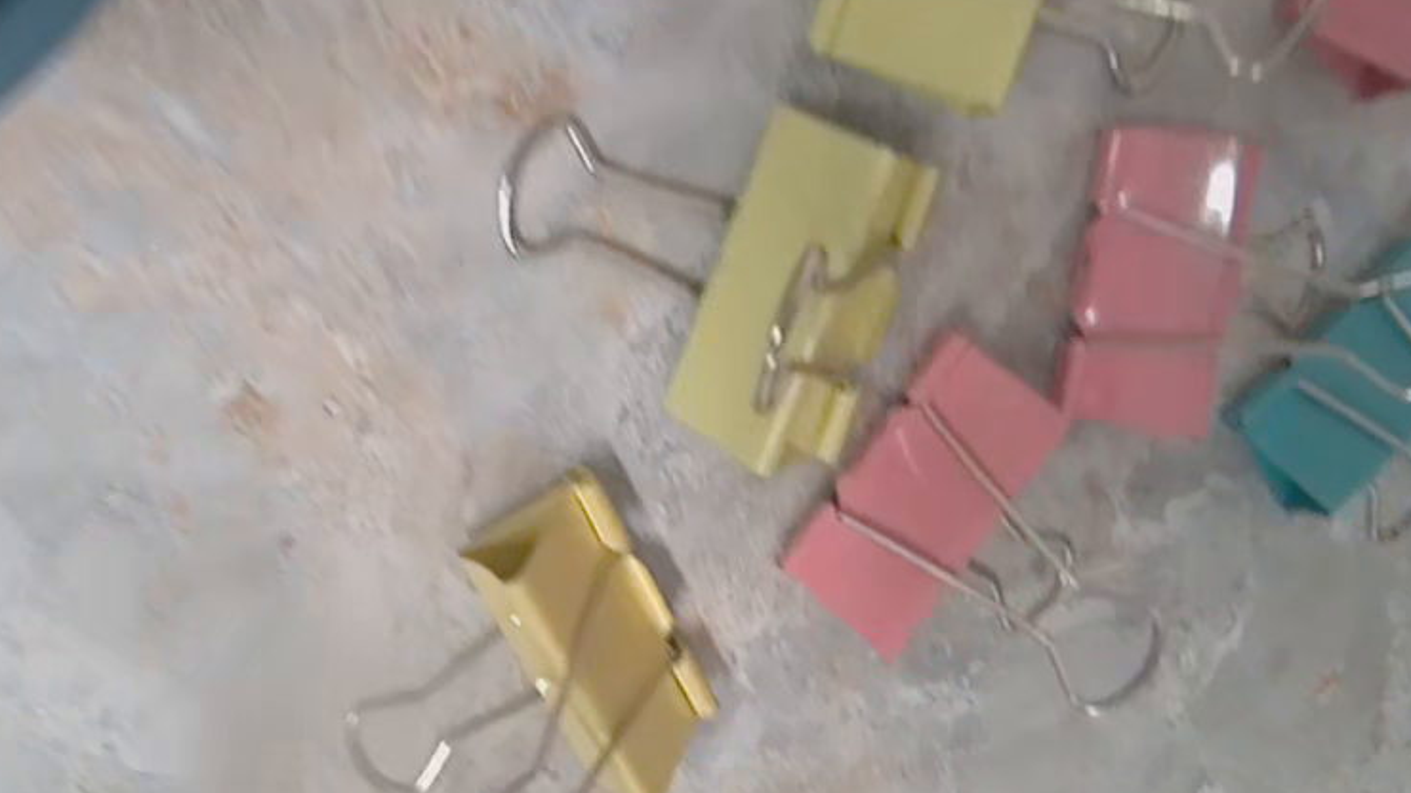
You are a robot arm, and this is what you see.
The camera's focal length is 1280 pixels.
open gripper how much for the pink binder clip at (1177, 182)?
2.8 centimeters
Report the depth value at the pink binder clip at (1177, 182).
22.2 centimeters
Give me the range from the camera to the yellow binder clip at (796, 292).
20.1 centimeters
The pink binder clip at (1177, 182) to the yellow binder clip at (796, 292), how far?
7.5 centimeters
